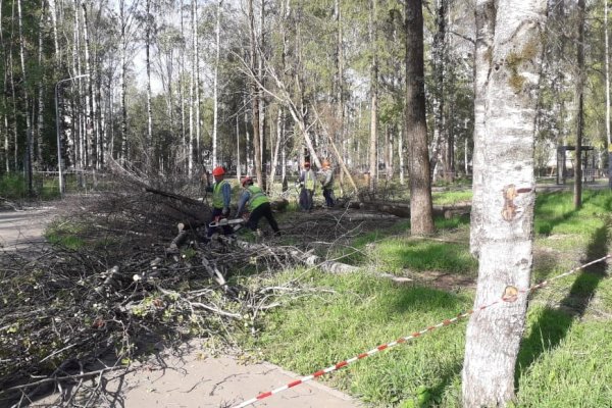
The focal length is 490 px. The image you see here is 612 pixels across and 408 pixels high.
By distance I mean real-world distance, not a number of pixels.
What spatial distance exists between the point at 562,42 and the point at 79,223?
10.3m

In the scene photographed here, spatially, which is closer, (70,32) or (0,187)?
(0,187)

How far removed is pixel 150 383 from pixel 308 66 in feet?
83.4

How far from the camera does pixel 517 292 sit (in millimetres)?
3211

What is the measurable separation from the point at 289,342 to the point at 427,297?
175 centimetres

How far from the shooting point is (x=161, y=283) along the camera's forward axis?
20.7 ft

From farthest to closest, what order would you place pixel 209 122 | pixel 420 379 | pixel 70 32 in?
1. pixel 209 122
2. pixel 70 32
3. pixel 420 379

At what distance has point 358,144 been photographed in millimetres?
50125

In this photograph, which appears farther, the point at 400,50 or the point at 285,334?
the point at 400,50

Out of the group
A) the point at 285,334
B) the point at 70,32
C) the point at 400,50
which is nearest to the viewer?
the point at 285,334

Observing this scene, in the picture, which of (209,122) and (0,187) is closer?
(0,187)

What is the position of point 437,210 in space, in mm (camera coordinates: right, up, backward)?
(3600, -182, -13453)

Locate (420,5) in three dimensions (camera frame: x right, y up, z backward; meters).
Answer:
(2.23, 3.85, -9.51)

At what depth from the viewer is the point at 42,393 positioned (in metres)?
4.39

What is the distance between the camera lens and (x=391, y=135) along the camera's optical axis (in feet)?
137

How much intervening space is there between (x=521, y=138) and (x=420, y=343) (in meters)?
2.15

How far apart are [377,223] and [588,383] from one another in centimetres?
903

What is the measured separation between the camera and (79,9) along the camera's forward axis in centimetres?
3161

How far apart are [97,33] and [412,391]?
37.6 m

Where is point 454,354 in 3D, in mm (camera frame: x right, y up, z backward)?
(1267, -1285, -4184)

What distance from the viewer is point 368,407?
147 inches

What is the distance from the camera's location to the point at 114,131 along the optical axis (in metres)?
47.8

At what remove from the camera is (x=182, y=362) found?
4.91 meters
